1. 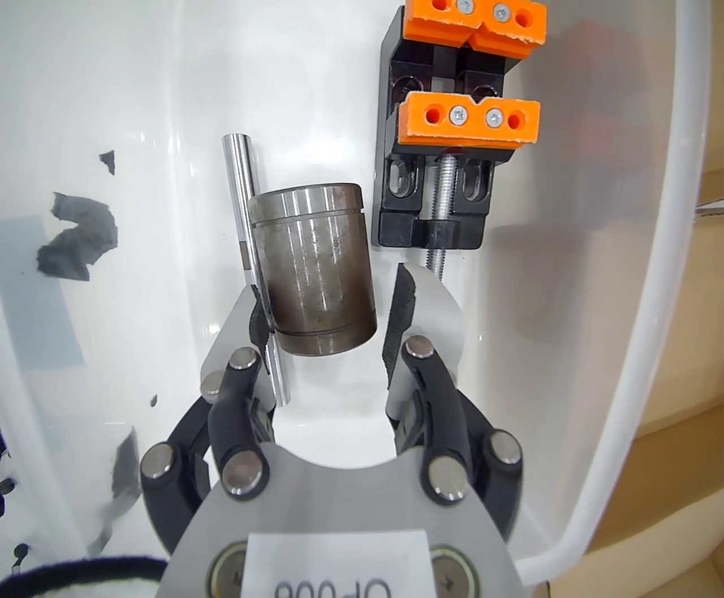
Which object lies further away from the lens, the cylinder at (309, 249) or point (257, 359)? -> the cylinder at (309, 249)
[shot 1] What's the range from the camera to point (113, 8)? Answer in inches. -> 4.8in
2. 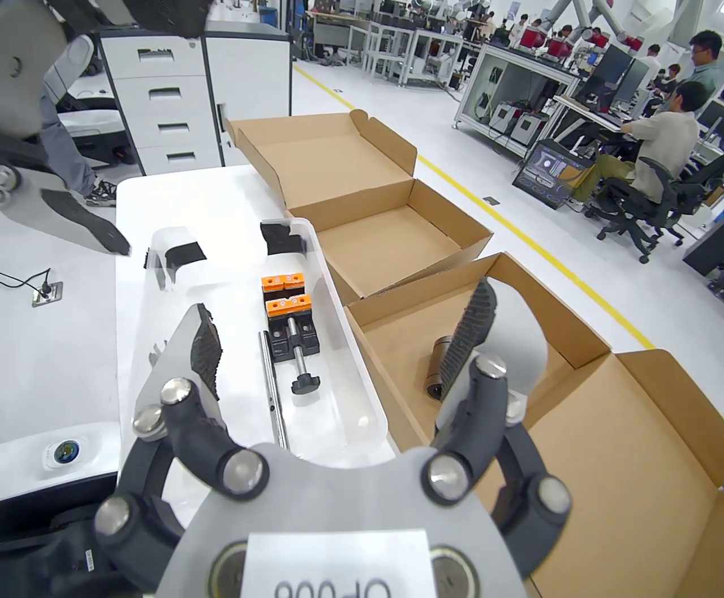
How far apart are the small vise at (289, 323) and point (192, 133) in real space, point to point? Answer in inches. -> 48.1in
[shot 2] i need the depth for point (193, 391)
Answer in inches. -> 3.1in
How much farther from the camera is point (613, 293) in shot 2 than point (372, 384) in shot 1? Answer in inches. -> 62.8in
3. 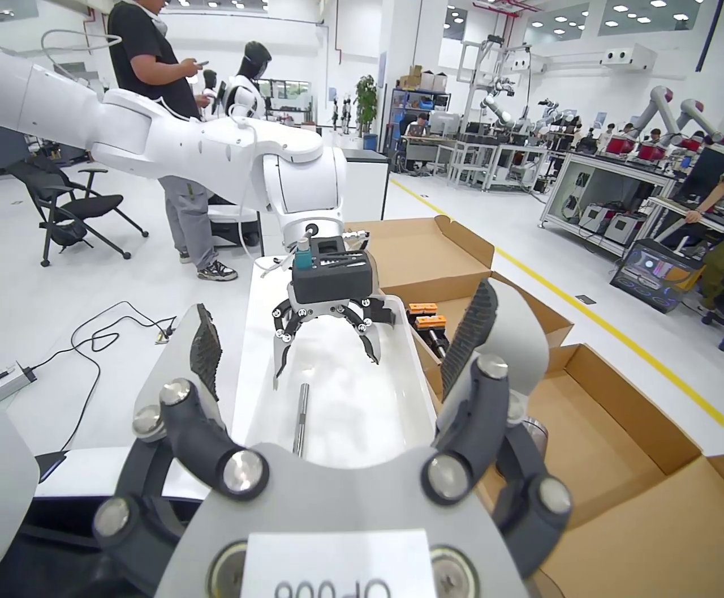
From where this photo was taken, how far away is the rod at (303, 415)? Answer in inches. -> 15.2in
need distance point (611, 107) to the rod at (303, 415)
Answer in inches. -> 269.5in
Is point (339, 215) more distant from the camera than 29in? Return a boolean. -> false
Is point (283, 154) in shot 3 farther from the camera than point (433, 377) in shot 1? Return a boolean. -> true
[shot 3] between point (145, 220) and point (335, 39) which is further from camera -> point (335, 39)
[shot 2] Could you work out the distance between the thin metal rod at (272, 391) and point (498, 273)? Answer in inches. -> 16.1in
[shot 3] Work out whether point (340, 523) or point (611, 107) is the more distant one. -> point (611, 107)
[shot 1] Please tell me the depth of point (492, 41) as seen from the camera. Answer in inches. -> 4.1in
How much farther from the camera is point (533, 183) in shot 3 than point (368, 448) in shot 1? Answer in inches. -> 176.9in
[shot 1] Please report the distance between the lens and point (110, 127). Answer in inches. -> 5.3in
